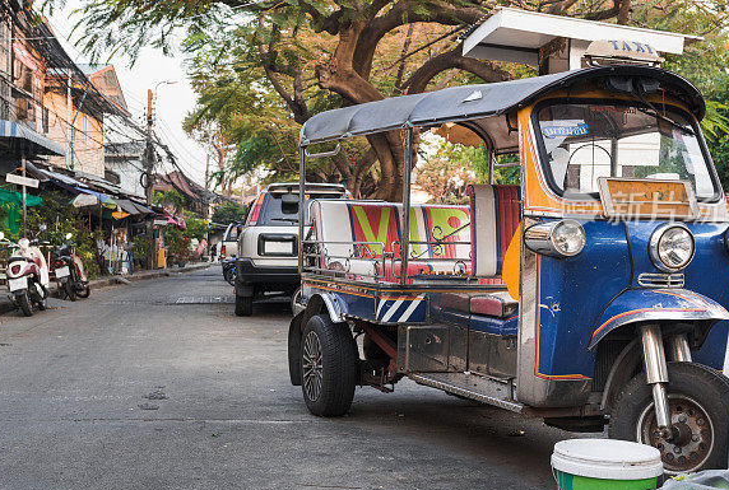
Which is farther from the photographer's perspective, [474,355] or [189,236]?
[189,236]

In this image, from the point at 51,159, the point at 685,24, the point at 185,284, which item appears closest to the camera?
the point at 685,24

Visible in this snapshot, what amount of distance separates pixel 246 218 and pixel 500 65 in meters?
5.66

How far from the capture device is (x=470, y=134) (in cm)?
723

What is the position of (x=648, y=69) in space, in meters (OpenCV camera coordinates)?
(1.56, -0.97, 5.02)

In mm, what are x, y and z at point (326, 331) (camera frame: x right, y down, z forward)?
(-278, 636, 6714)

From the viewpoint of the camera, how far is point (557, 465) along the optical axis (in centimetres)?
382

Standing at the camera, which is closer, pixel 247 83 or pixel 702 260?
pixel 702 260

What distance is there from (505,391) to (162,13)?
433 inches

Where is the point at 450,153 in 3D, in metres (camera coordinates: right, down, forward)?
(2.50, -2.68, 26.50)

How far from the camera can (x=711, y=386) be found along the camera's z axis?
409cm

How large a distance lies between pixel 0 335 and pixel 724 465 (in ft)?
35.1

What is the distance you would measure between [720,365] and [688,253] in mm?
692

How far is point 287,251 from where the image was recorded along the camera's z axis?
15037 mm

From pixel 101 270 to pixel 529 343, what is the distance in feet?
92.8

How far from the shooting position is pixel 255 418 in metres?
6.72

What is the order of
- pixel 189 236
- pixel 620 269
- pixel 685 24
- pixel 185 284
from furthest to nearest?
pixel 189 236, pixel 185 284, pixel 685 24, pixel 620 269

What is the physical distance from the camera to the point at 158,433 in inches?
240

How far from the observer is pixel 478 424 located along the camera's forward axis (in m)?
6.81

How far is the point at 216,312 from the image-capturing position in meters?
16.5

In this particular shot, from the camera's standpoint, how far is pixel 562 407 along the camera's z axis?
4.85 meters

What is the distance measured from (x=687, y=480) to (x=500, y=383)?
1.81 metres

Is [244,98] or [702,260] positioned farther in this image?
[244,98]
